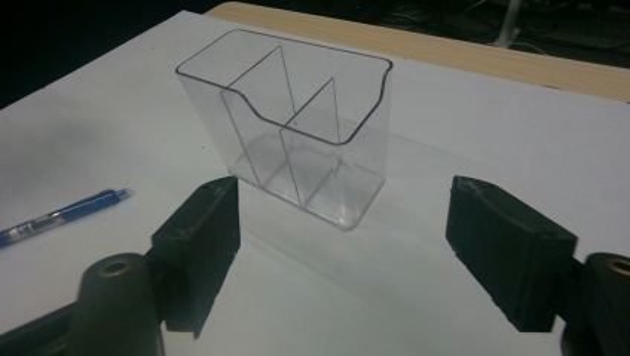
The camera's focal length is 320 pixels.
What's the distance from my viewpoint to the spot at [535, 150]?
Estimated at 10.0 inches.

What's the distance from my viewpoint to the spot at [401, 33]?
Estimated at 17.0 inches.

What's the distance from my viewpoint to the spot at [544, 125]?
Estimated at 10.6 inches.

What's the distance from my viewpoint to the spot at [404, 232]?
Estimated at 8.7 inches.

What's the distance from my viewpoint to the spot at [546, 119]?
Estimated at 10.7 inches.

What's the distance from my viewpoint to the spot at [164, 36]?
Estimated at 19.0 inches.

